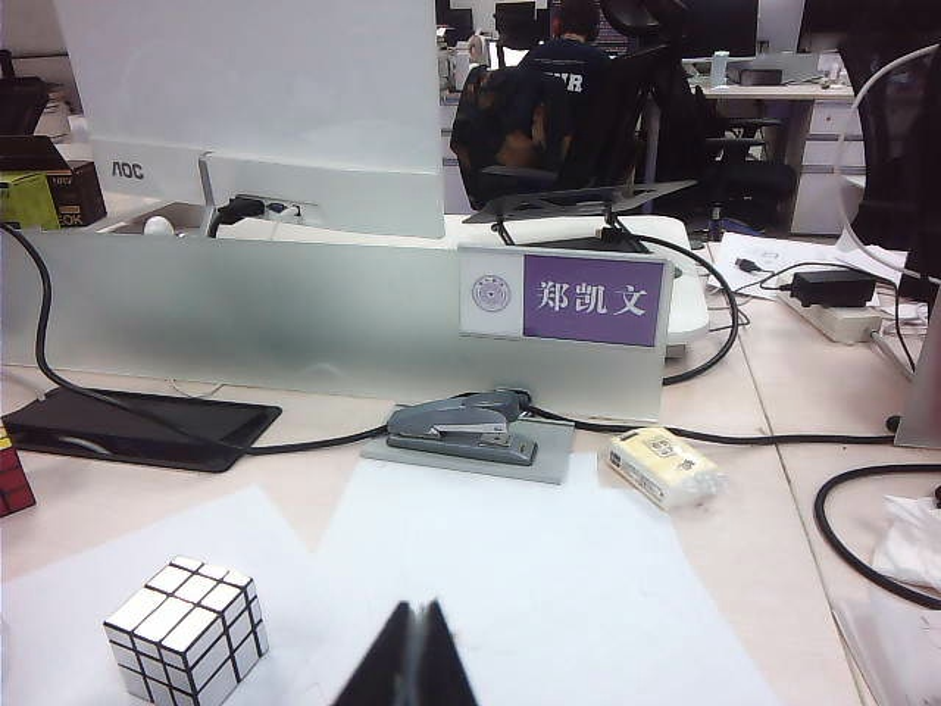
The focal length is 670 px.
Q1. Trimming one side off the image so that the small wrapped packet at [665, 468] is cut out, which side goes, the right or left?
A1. Right

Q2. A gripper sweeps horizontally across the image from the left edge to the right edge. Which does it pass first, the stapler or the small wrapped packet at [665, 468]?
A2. The stapler

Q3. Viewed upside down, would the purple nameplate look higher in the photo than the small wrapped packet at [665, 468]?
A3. No

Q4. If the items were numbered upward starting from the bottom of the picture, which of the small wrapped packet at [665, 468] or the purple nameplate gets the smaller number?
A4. The small wrapped packet

